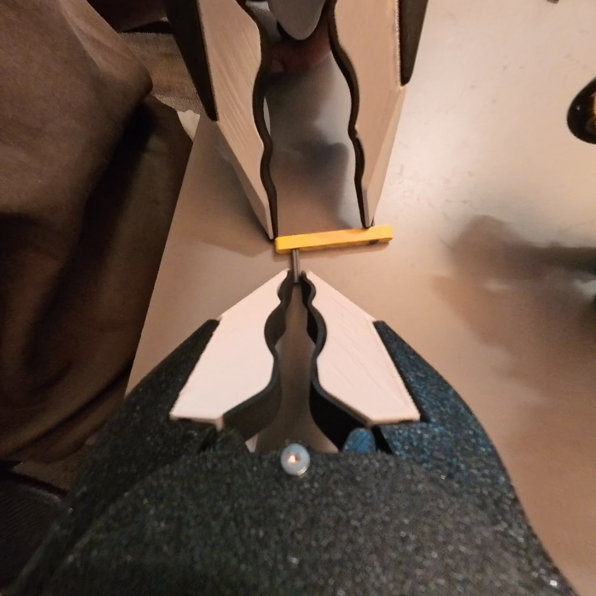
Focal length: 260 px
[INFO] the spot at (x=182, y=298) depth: 156 millimeters
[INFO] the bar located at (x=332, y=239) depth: 153 millimeters
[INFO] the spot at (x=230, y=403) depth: 67 millimeters
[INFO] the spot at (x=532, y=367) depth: 142 millimeters
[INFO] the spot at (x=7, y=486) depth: 219 millimeters
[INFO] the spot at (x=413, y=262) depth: 156 millimeters
